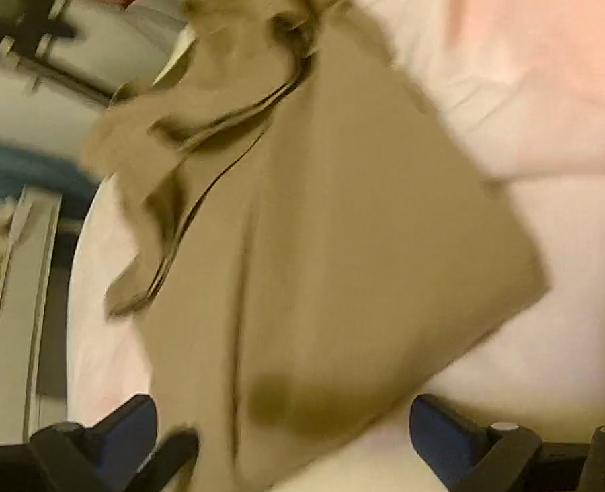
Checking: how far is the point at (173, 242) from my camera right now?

I'd estimate 0.298 metres.

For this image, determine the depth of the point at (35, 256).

Roughly 1.474 metres from the viewpoint.

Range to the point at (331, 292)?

Looks like 0.176 metres.

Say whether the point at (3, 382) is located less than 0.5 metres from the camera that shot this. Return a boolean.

false

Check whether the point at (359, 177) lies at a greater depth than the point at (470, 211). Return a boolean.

true

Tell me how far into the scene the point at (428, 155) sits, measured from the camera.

It's about 0.161 metres away.

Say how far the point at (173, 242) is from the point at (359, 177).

It's about 0.156 metres.

